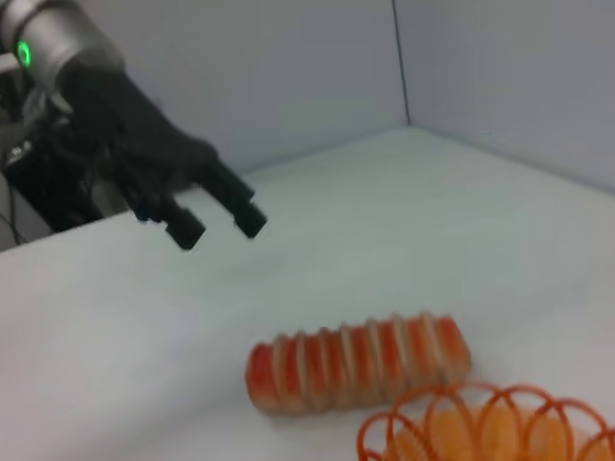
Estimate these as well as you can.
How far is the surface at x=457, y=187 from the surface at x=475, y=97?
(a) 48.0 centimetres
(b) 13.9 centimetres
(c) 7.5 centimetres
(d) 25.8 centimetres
(b)
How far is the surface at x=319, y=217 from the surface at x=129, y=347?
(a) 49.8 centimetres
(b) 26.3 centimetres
(b)
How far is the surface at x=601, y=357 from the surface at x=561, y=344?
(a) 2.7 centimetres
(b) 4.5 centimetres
(a)
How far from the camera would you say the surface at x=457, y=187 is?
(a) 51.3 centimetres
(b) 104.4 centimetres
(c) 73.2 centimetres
(c)
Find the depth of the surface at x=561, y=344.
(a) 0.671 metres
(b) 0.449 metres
(b)
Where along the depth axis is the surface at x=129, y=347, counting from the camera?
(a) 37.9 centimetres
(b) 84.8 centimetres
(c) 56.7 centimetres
(c)
